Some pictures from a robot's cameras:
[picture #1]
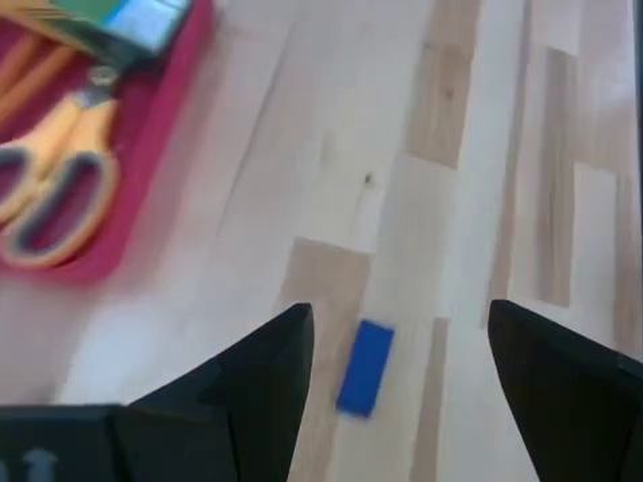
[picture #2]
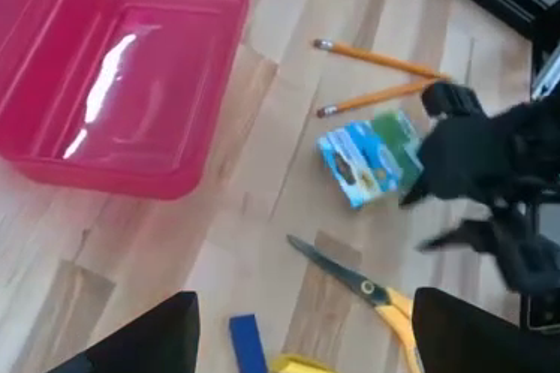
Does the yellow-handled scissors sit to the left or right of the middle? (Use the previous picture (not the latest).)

left

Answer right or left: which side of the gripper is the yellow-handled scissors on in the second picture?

right

